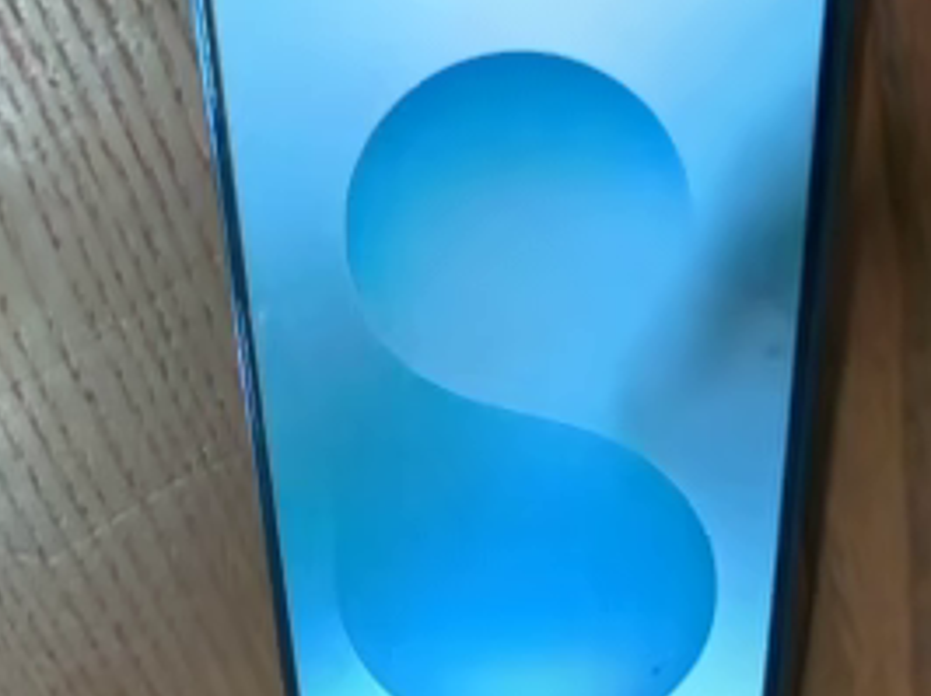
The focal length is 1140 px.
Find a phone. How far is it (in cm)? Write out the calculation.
Position in the image: (523, 389)
Edges: (243, 367), (813, 367)
Span in the image = 813 - 243 = 570 px
Physical span ≈ 7.6 cm
Depth = focal length × physical span / span in the image = 1140 × 7.6 / 570 = 15.2 cm
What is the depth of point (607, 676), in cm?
17.3
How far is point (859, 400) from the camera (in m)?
0.159
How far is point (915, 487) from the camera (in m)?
0.164
